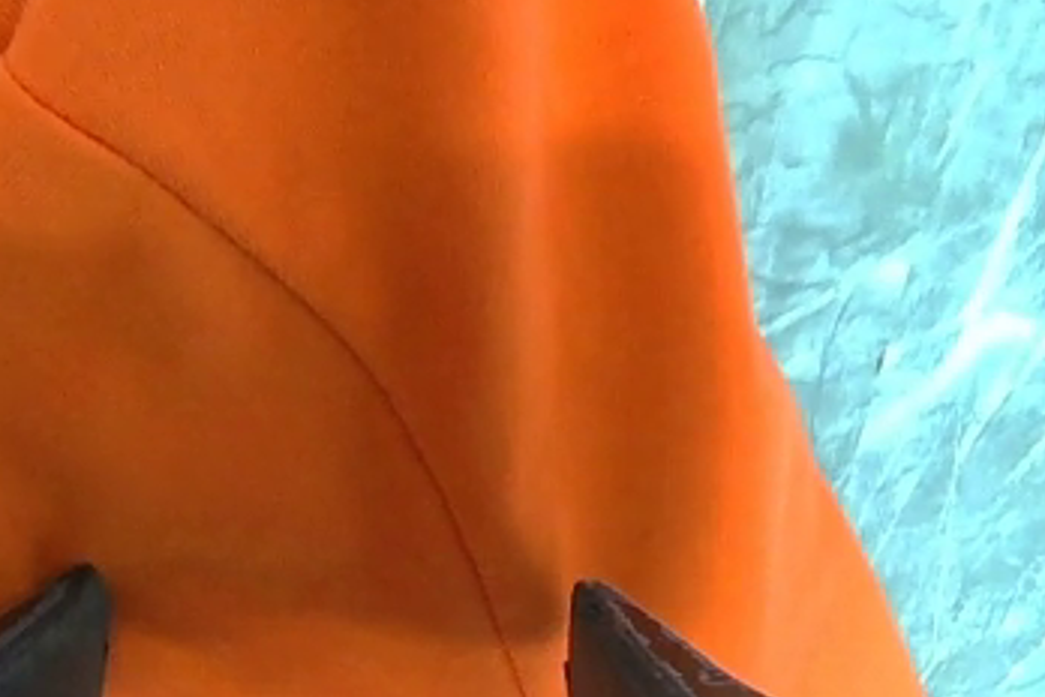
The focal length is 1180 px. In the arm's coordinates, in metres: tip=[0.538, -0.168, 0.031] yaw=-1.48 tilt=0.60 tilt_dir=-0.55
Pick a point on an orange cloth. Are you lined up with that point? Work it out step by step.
Orange cloth: at (163, 163)
Spot straight below the gripper: (329, 602)
Offset right in the image ≈ -0.017 m
Offset up in the image ≈ 0.055 m
Image right, in the arm's axes = (cos(yaw), sin(yaw)) = (cos(-1.48), sin(-1.48)) = (0.091, -0.996)
Image up, in the arm's axes = (-sin(yaw), cos(yaw)) = (0.996, 0.091)
Move = offset right × image right + offset up × image up = -0.017 × (0.091, -0.996) + 0.055 × (0.996, 0.091) = (0.053, 0.022) m
New position = tip + move = (0.538, -0.168) + (0.053, 0.022) = (0.591, -0.146) m
Length of the move = √(0.053² + 0.022²) = 0.057 m
Lined up (within 0.02 m)? 0.057 ≥ 0.02, so no
